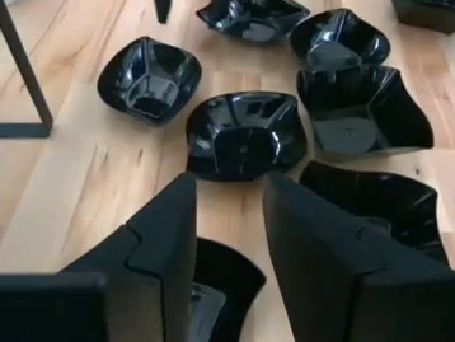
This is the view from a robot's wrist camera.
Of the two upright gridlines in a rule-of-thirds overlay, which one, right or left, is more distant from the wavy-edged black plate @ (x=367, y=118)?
left
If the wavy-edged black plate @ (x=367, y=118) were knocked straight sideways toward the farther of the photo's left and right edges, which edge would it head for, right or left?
left
